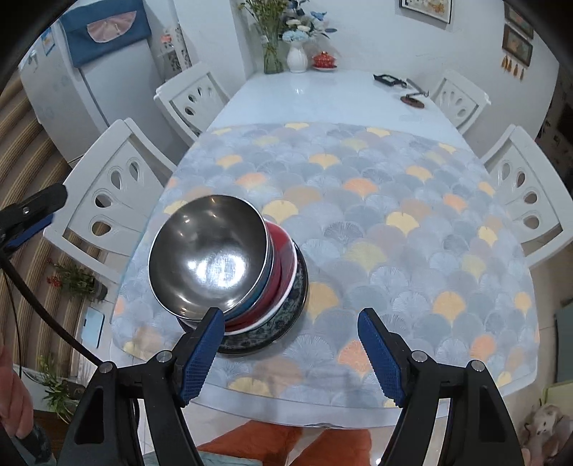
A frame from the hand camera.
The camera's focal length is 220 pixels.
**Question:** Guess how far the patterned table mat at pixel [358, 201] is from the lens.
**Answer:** ~33.3 centimetres

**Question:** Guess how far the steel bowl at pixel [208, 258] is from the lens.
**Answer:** ~20.1 centimetres

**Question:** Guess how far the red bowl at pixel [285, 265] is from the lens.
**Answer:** ~19.8 centimetres

